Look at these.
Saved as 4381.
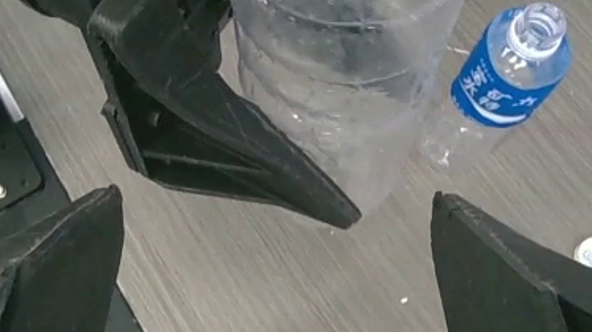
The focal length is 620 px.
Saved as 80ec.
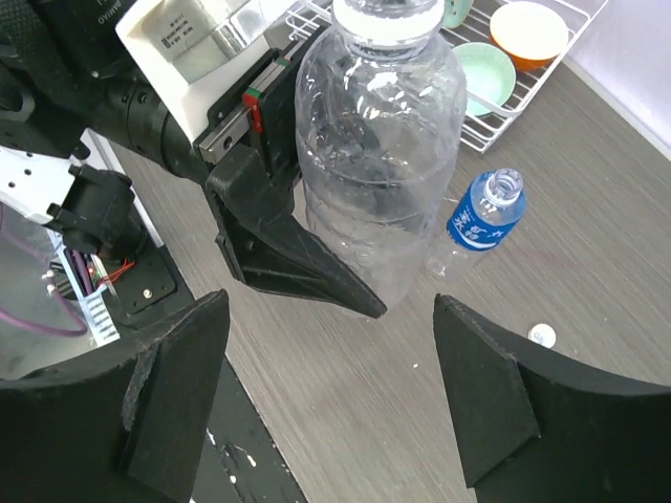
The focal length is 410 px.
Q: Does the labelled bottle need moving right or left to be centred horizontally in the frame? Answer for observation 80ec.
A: Left.
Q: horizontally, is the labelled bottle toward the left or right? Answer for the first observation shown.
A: Right.
